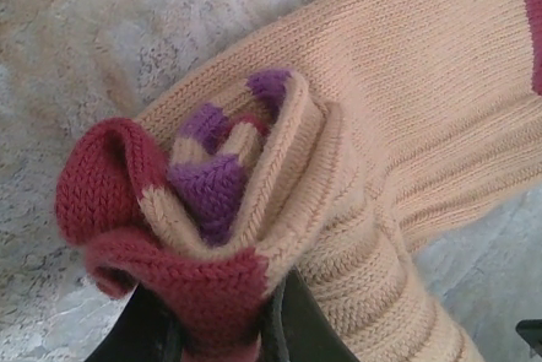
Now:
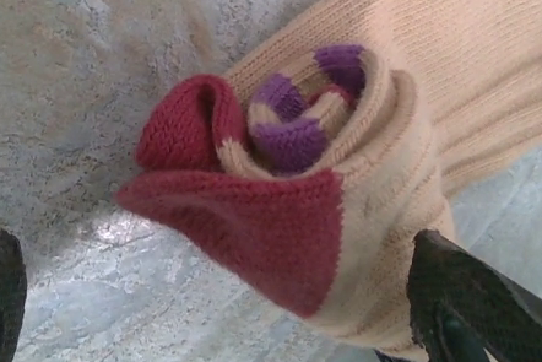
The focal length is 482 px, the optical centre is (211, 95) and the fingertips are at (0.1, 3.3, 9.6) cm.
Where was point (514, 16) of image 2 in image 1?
[493, 51]
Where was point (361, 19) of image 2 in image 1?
[310, 46]
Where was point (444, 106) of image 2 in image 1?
[411, 145]
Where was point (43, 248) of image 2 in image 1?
out of view
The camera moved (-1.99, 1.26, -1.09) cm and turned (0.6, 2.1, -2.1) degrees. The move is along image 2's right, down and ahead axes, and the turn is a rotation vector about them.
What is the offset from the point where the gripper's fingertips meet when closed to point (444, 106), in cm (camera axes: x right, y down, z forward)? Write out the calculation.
In image 1: (411, 145)
Lens distortion: small
With the camera's turn undone = (411, 145) rotated by (-0.6, -2.1, 2.1) degrees = (389, 156)
Parallax in x = 389 - 444 = -55 px
Pixels from centre = 389 - 211 = 178 px
Depth = (focal length × move right - pixels from centre × move ahead) / parallax = (482 × (-1.99) - 178 × (-1.09)) / (-55) = (-959.18 - (-194.02)) / (-55) = -765.16 / (-55) = 13.9 cm
Right of the camera = (x - centre x) × depth / focal length = (444 - 211) × 13.9 / 482 = 6.7 cm
Down from the camera = (y - centre y) × depth / focal length = (106 - 95) × 13.9 / 482 = 0.3 cm
Offset = (right, down, depth) - fingertips = (6.7, 0.3, 13.9) - (0.1, 3.3, 9.6) = (6.6, -3.0, 4.3) cm
Between the fingers? no
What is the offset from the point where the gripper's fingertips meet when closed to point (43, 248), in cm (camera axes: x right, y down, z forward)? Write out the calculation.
In image 1: out of view, so can't triangulate
Estimated depth ≈ 10.2 cm
Right of the camera = (x - centre x) × depth / focal length = (43 - 211) × 10.2 / 482 = -3.6 cm
Down from the camera = (y - centre y) × depth / focal length = (248 - 95) × 10.2 / 482 = 3.2 cm
Offset = (right, down, depth) - fingertips = (-3.6, 3.2, 10.2) - (0.1, 3.3, 9.6) = (-3.7, -0.1, 0.6) cm
Between the fingers? maybe
